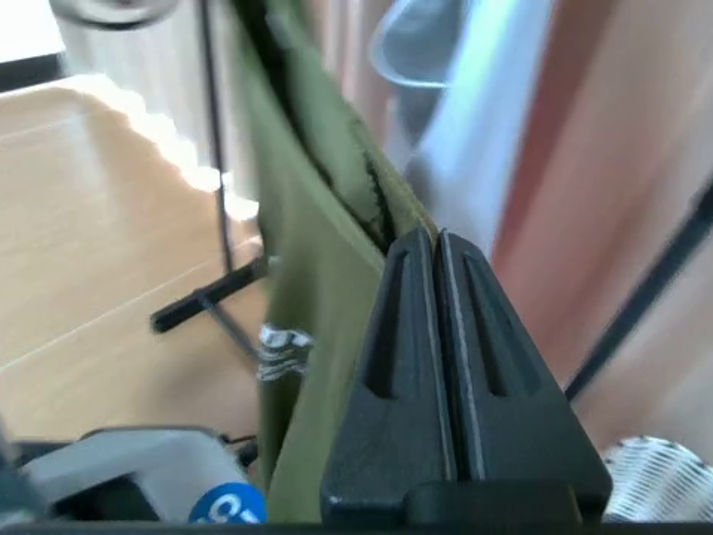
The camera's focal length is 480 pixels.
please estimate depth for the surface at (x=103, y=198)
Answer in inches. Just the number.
53.7
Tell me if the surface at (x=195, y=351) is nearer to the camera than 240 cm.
yes
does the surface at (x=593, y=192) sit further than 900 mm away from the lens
no
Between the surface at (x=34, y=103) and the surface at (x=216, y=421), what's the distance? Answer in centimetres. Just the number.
132.6
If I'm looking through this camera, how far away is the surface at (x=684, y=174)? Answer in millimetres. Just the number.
507
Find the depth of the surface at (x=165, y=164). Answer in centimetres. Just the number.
146.2
